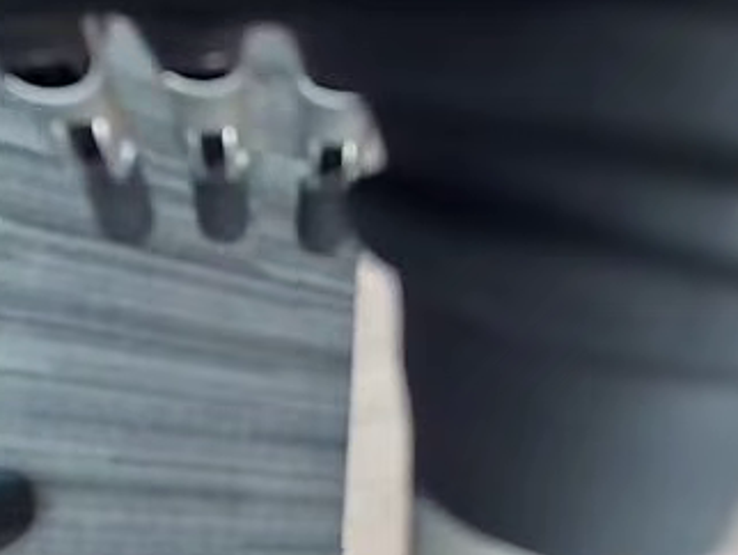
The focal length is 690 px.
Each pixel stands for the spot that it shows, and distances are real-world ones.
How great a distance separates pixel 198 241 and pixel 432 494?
589mm

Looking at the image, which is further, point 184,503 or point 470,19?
point 184,503

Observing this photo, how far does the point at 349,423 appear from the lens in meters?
0.668

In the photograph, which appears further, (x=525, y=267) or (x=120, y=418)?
(x=120, y=418)

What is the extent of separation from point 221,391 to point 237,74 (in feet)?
1.599

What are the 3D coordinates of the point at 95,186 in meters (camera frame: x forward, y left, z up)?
(0.164, 0.066, 0.022)

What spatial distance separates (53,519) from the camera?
0.503 m

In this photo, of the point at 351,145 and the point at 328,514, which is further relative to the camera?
the point at 328,514

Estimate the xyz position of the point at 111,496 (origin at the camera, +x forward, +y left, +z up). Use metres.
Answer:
(0.530, 0.212, -0.177)

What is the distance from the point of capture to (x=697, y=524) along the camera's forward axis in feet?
0.199

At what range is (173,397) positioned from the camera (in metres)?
0.579

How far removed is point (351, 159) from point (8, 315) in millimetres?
478

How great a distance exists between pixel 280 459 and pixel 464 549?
0.578m

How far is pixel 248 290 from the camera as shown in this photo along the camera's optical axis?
0.646 metres

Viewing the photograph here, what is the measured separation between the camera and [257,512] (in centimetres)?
59.4

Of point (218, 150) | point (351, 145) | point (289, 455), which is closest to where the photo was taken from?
point (351, 145)

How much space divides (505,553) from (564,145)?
0.036 m

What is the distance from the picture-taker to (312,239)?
173 millimetres

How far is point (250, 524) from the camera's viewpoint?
1.924ft

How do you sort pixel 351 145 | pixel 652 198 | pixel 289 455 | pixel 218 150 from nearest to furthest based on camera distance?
pixel 652 198 → pixel 351 145 → pixel 218 150 → pixel 289 455

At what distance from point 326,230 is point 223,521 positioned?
1.568 ft

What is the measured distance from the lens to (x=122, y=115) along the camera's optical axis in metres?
0.151

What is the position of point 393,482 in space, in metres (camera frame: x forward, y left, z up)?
(0.606, -0.021, -0.183)
